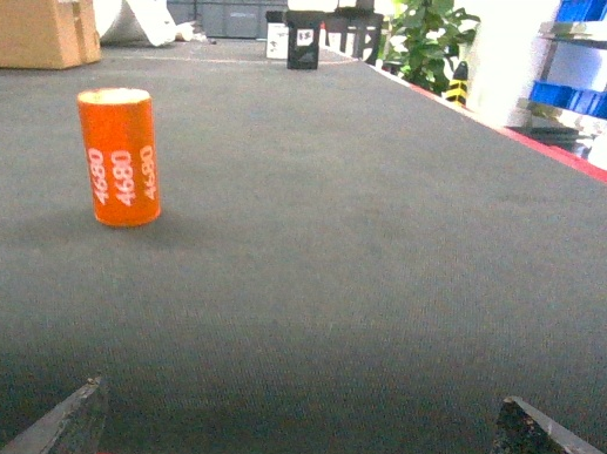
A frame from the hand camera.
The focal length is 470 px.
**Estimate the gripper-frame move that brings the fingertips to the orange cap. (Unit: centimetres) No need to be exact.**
left 9, up 2, forward 22

